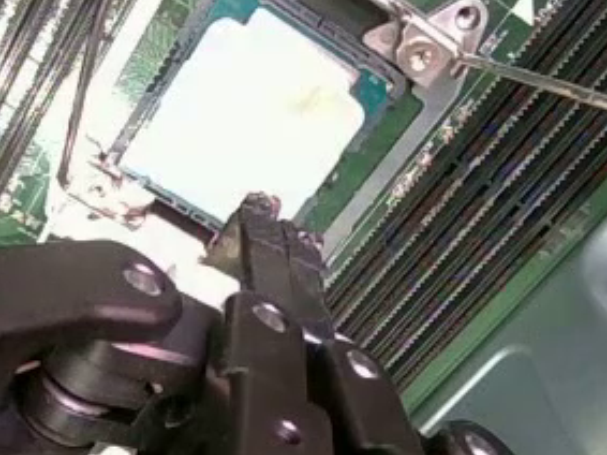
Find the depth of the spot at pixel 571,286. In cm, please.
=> 23 cm.
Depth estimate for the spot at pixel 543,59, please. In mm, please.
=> 210 mm.
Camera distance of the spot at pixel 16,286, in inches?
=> 4 in.
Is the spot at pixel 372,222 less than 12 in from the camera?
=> Yes.
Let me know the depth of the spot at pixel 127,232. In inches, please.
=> 9 in.
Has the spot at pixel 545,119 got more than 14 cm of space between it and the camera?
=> Yes.
